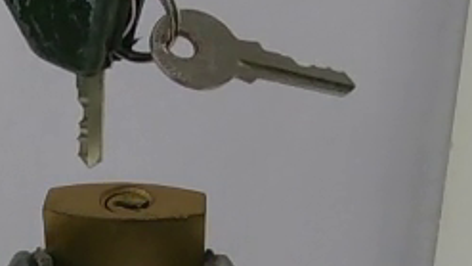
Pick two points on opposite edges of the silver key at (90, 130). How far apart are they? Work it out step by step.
Real span ≈ 1.7 cm
Opposite edges: (90, 75), (90, 167)
Span in pixels = 167 − 75 = 92 px
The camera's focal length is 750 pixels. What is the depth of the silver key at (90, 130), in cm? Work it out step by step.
Depth = focal length × real span / span in pixels = 750 × 1.7 / 92 = 13.9 cm
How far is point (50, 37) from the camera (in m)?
0.120
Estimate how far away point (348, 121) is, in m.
0.680
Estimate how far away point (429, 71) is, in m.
0.692
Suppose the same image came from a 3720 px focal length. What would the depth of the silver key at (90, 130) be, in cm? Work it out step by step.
Depth = focal length × real span / span in pixels = 3720 × 1.7 / 92 = 68.7 cm
